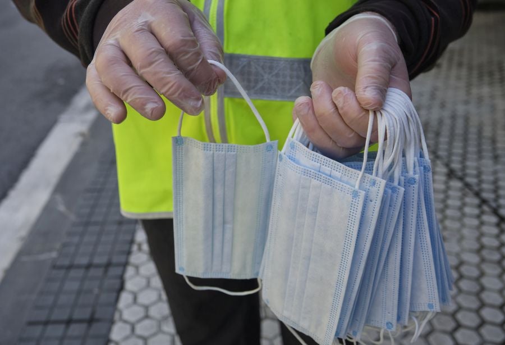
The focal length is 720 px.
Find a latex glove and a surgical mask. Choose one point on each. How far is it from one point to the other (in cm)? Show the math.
Latex glove: pixel (351, 83), depth: about 88.7 cm
Surgical mask: pixel (221, 204), depth: about 91.5 cm
Gap in the image plane: about 21.9 cm
Depth gap = 91.5 - 88.7 = 2.8 cm
Total distance = sqrt(gap in the image plane^2 + depth gap^2) = sqrt(21.9^2 + 2.8^2) = 22.1 cm
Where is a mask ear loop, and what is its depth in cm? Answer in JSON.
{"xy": [243, 96], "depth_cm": 84.8}
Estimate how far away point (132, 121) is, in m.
0.95
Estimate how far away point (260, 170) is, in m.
0.89
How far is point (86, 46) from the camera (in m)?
0.90
